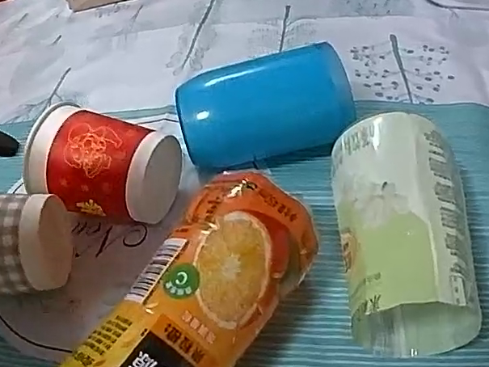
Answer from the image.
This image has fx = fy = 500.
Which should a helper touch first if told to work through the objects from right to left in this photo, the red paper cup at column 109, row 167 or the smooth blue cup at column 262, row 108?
the smooth blue cup
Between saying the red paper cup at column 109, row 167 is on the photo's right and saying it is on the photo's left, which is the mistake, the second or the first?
the first
